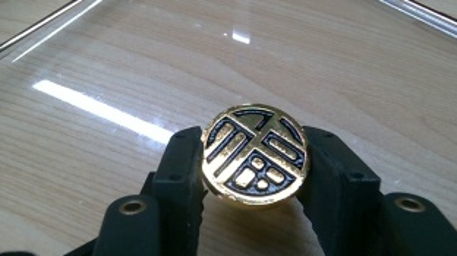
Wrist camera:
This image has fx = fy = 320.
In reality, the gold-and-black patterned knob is 0.029 m wide.
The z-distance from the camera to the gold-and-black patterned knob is 0.092 m.
